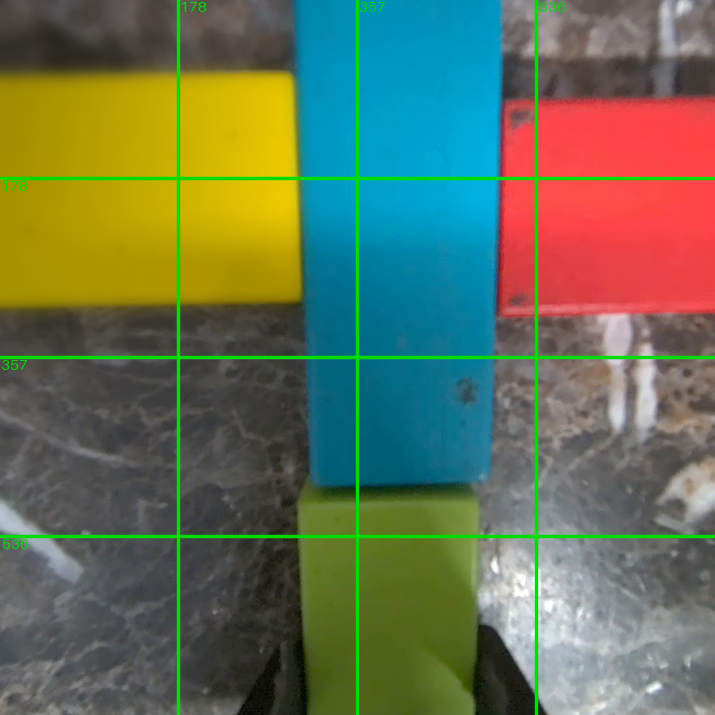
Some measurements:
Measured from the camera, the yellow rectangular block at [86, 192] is 6.7 cm away.
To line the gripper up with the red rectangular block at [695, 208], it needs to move 4.6 cm right.
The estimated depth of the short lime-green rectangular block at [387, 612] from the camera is 7.9 cm.
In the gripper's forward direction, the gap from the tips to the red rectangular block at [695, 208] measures 1.1 cm.
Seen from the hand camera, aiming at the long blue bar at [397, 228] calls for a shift up.
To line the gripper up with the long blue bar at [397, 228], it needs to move 0.2 cm right.
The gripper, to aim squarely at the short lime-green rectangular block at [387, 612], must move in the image up.
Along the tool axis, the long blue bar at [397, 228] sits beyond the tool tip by 0.9 cm.
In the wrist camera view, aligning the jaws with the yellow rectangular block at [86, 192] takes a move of 4.2 cm left and 8.0 cm up.
